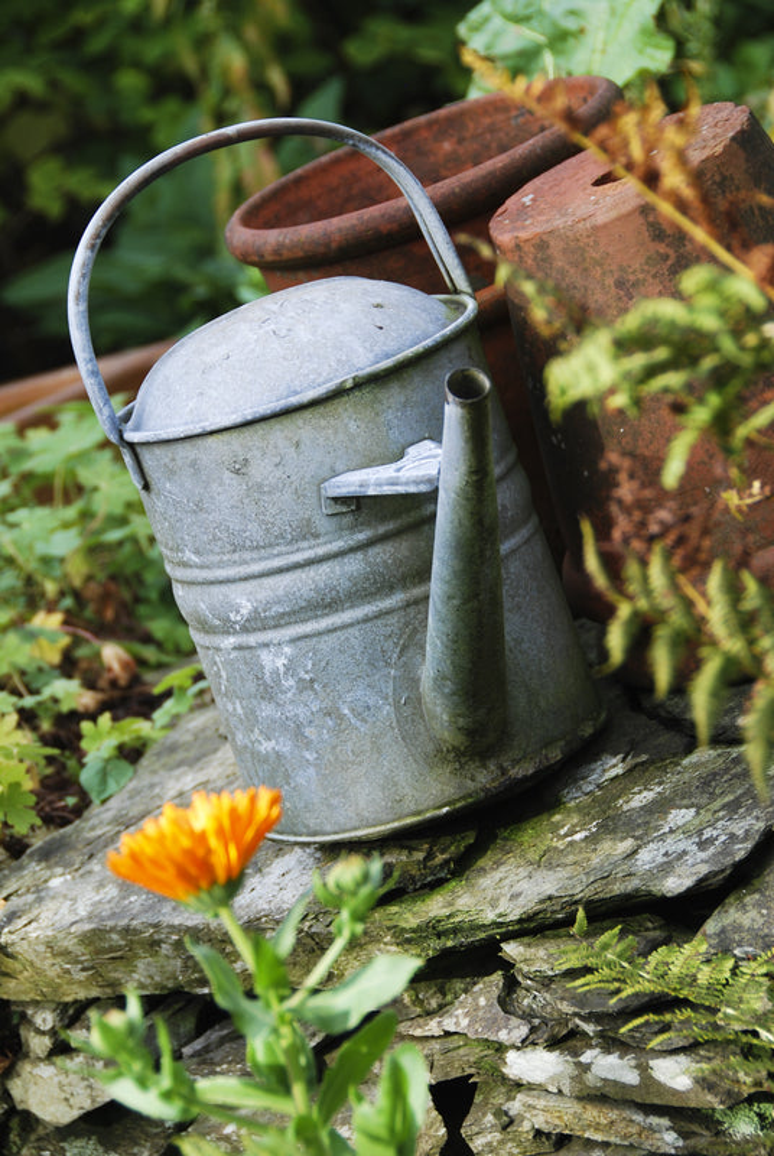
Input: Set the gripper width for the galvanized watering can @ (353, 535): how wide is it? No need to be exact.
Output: roughly 18cm
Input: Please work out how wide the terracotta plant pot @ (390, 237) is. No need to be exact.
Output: roughly 24cm
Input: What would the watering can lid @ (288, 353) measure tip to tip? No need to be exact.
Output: roughly 18cm
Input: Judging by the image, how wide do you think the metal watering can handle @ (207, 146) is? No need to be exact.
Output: roughly 18cm
